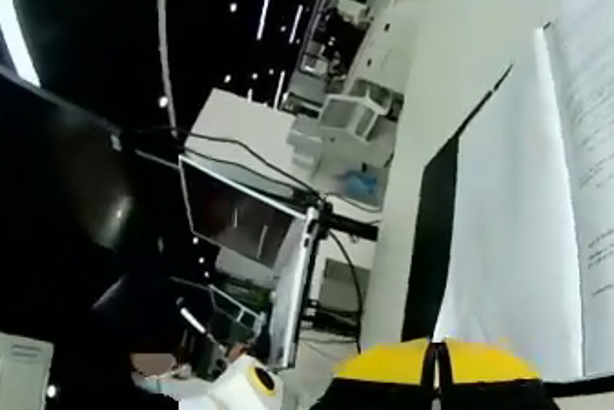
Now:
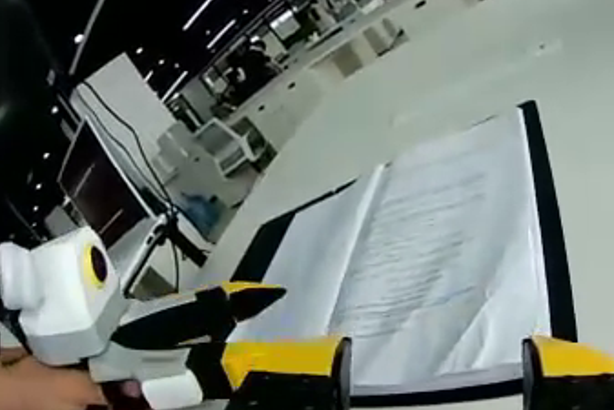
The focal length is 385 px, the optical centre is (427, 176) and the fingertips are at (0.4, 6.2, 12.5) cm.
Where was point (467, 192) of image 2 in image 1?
out of view
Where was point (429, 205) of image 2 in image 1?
out of view
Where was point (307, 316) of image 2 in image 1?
[537, 272]
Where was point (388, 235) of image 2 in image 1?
[610, 105]
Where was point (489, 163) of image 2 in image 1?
out of view
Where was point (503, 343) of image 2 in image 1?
out of view
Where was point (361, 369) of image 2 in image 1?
out of view
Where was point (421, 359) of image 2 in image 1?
out of view
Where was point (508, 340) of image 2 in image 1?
out of view
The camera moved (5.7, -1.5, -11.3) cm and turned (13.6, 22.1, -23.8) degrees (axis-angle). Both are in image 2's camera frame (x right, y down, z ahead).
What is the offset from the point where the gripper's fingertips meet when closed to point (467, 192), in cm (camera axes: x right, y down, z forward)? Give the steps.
Same point in image 1: out of view, so can't triangulate
Estimated depth ≈ 34.5 cm
Right of the camera = (x - centre x) × depth / focal length = (467 - 427) × 34.5 / 385 = 3.6 cm
Down from the camera = (y - centre y) × depth / focal length = (192 - 176) × 34.5 / 385 = 1.4 cm
Offset = (right, down, depth) - fingertips = (3.6, 1.4, 34.5) - (0.4, 6.2, 12.5) = (3.2, -4.8, 22.0) cm
If I closed now, would that point be between the fingertips? no
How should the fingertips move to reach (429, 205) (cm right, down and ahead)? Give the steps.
Same point in image 1: out of view, so can't triangulate
Estimated depth ≈ 36.1 cm
Right of the camera = (x - centre x) × depth / focal length = (429 - 427) × 36.1 / 385 = 0.2 cm
Down from the camera = (y - centre y) × depth / focal length = (205 - 176) × 36.1 / 385 = 2.7 cm
Offset = (right, down, depth) - fingertips = (0.2, 2.7, 36.1) - (0.4, 6.2, 12.5) = (-0.2, -3.5, 23.6) cm
If I closed now, would that point be between the fingertips? no
